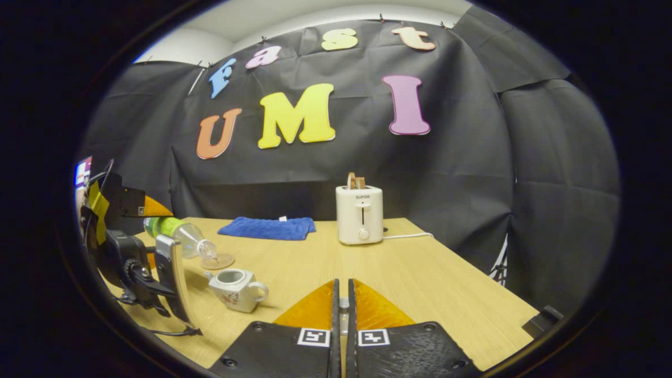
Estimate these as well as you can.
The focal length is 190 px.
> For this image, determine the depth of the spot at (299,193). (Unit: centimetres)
Looks like 80.1 cm.
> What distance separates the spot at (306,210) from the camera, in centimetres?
It's 80.6 cm away.
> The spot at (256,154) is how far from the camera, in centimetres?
Roughly 83.3 cm from the viewpoint.
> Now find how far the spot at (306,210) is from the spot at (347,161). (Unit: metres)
About 0.294 m.
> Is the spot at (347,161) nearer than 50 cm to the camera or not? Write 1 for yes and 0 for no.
0
